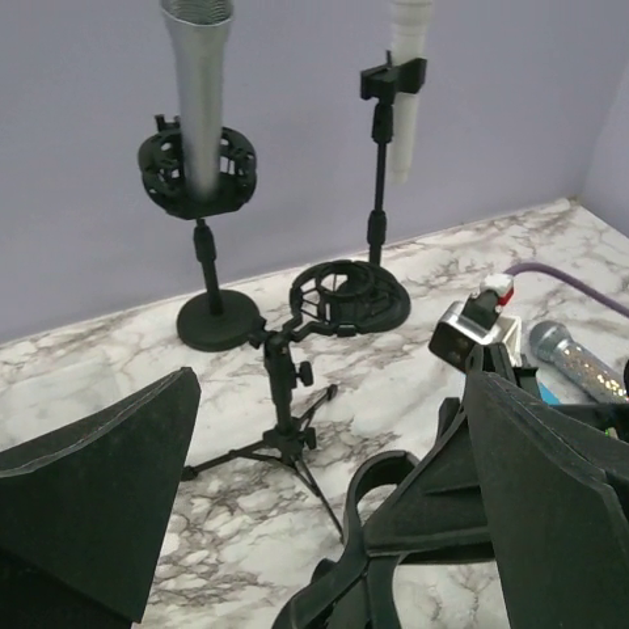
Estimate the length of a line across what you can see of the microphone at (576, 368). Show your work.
Physical span ~ 4.0 cm
Edges: (568, 378), (590, 352)
Span in the image = sqrt((590 - 568)**2 + (378 - 352)**2) = 34 px
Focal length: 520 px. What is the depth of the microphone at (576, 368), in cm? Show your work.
Depth = focal length * physical span / span in the image = 520 * 4.0 / 34 = 61.2 cm
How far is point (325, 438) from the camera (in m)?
0.565
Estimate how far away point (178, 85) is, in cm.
38.9
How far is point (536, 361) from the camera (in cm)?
65.9
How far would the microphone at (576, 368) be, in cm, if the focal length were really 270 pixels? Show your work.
Depth = focal length * physical span / span in the image = 270 * 4.0 / 34 = 31.8 cm
